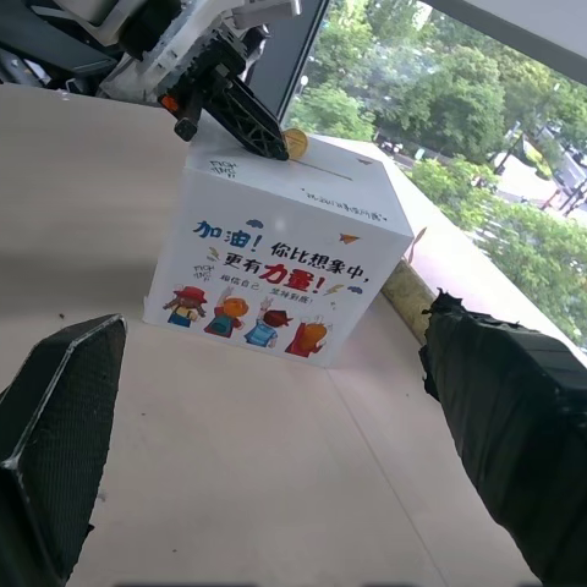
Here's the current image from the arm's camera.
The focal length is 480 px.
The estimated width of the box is 6 inches.
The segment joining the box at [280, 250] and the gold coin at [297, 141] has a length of 4 inches.
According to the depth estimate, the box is 14 inches from the camera.
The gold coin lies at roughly 15 inches from the camera.
